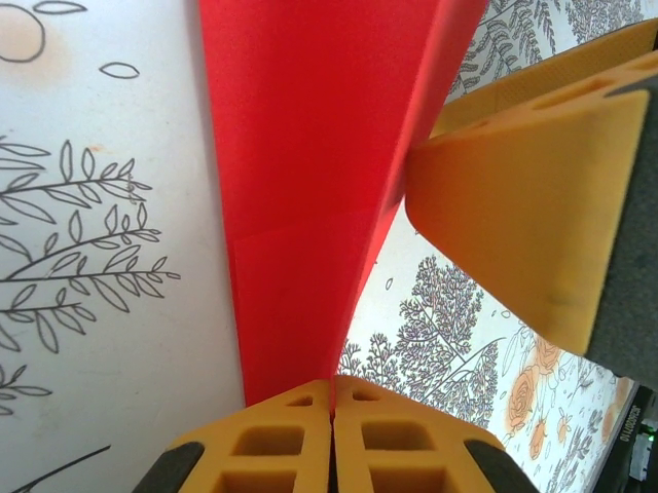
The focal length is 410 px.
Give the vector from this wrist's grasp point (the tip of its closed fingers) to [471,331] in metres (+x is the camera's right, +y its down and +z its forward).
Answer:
(0.055, -0.002, 0.062)

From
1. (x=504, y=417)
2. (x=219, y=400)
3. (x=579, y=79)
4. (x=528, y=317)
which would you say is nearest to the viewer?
(x=528, y=317)

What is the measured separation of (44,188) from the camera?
2.49 inches

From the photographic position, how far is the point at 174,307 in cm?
7.9

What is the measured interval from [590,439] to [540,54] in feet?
0.85

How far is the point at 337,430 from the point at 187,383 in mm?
34

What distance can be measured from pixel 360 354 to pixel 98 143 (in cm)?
8.3

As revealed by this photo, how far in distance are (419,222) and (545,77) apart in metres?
0.07

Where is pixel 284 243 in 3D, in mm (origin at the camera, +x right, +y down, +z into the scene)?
(-8, -1, 82)

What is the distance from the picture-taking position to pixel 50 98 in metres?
0.06

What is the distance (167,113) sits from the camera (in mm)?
75

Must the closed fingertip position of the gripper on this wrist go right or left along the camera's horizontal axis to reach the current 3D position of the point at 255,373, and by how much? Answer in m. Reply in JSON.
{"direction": "left", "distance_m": 0.017}

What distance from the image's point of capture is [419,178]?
0.08m

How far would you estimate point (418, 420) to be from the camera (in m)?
0.07

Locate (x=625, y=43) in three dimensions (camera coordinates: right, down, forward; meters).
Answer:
(0.079, -0.053, 0.105)

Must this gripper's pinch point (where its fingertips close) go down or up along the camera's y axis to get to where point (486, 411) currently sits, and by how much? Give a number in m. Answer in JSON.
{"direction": "down", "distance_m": 0.035}

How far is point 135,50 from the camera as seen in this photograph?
70 millimetres

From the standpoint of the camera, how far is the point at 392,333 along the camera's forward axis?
12.4cm

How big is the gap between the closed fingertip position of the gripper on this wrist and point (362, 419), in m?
0.02

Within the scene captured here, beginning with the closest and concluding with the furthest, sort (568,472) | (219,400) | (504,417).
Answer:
(219,400)
(504,417)
(568,472)

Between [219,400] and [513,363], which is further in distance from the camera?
[513,363]

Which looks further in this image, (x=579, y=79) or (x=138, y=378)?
(x=579, y=79)

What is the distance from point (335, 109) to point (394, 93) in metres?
0.01

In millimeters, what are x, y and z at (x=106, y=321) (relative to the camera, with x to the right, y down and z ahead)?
(-38, 13, 71)

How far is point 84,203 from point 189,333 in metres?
0.03

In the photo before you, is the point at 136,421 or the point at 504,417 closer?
the point at 136,421

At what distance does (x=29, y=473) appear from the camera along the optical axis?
65 millimetres
